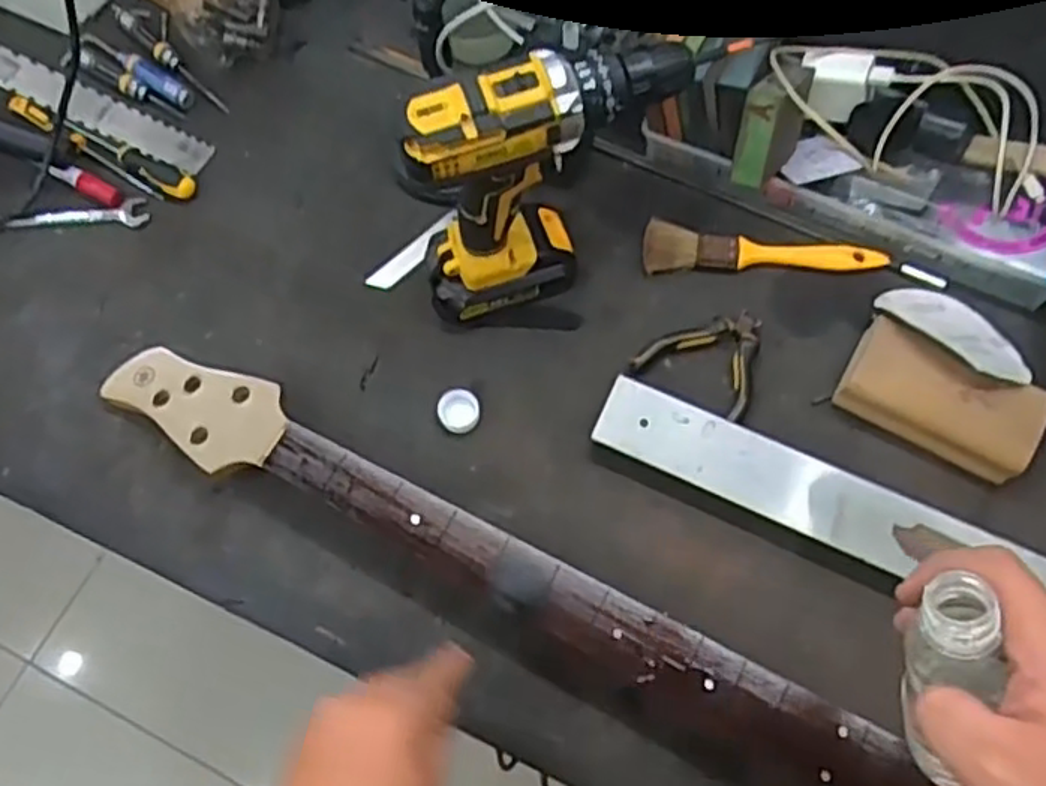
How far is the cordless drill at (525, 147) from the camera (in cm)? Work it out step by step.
Opposite edges: (413, 95), (674, 93)
True size parallel to the image plane ≈ 18.6 cm
Size in pixels = sqrt((674 - 413)^2 + (95 - 93)^2) = 261 px
Focal length ≈ 870 px
Distance from the camera = focal length * true size / size in pixels = 870 * 18.6 / 261 = 62.0 cm
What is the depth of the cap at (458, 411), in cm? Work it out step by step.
Opposite edges: (458, 388), (458, 435)
True size parallel to the image plane ≈ 3.6 cm
Size in pixels = 435 - 388 = 47 px
Distance from the camera = focal length * true size / size in pixels = 870 * 3.6 / 47 = 66.6 cm
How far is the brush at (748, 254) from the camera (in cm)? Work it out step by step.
Opposite edges: (642, 254), (887, 254)
True size parallel to the image plane ≈ 19.7 cm
Size in pixels = 887 - 642 = 245 px
Distance from the camera = focal length * true size / size in pixels = 870 * 19.7 / 245 = 70.0 cm
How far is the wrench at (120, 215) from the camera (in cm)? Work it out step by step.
Opposite edges: (2, 224), (150, 212)
True size parallel to the image plane ≈ 12.6 cm
Size in pixels = sqrt((150 - 2)^2 + (224 - 212)^2) = 148 px
Distance from the camera = focal length * true size / size in pixels = 870 * 12.6 / 148 = 74.1 cm
